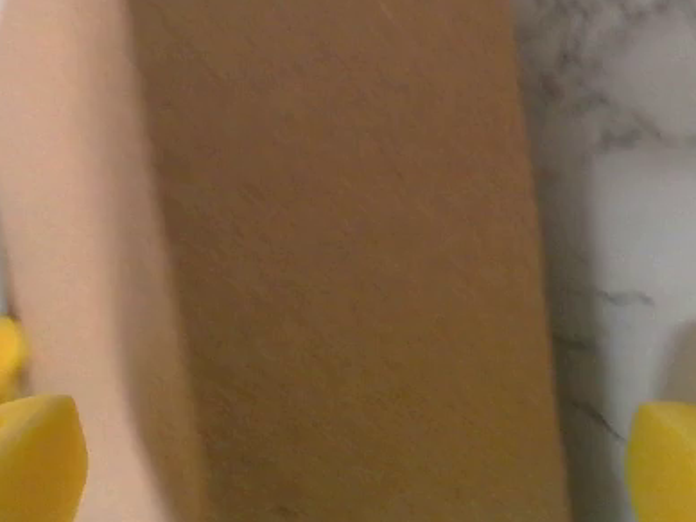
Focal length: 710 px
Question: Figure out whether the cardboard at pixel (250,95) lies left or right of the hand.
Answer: Left, that's it.

